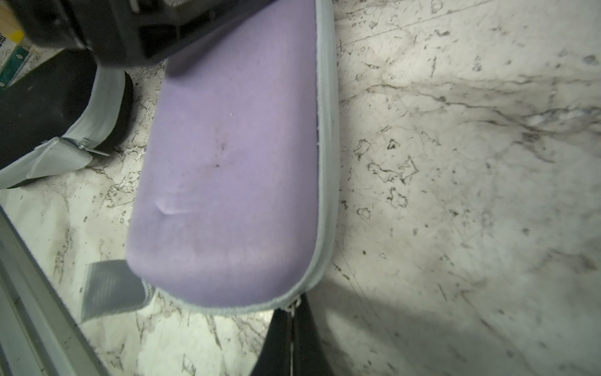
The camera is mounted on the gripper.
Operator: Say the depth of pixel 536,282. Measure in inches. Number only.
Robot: 3.0
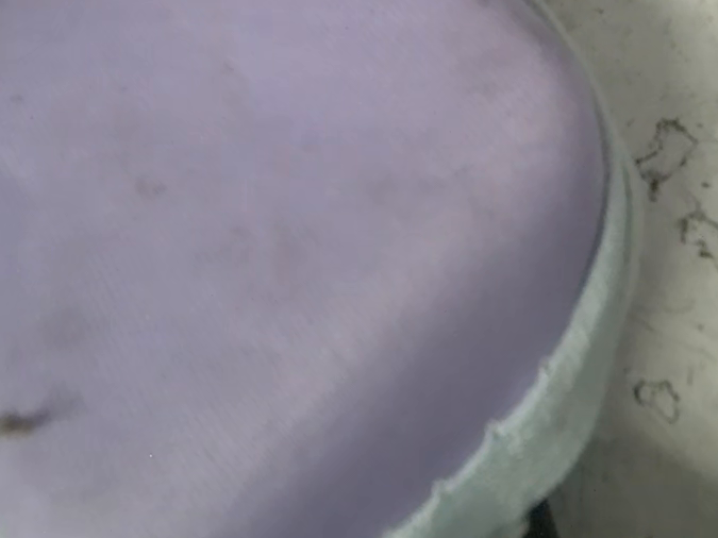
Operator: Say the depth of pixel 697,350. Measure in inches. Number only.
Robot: 3.7
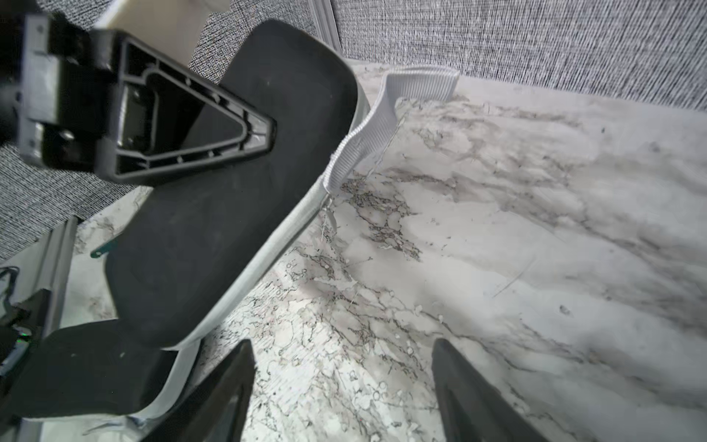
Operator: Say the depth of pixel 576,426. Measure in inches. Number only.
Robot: 6.0
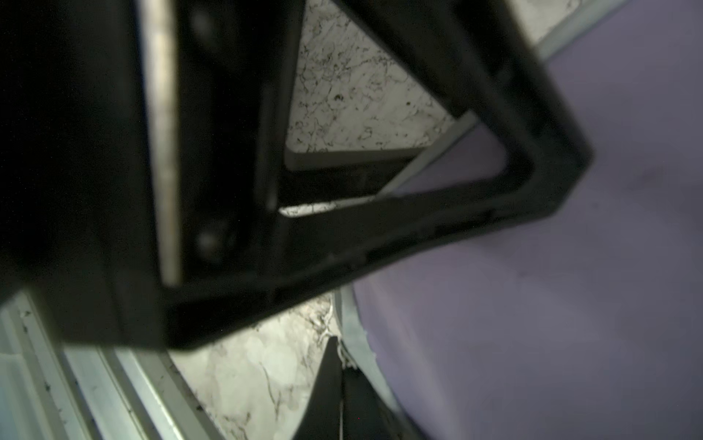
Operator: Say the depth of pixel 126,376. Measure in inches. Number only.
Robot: 5.5
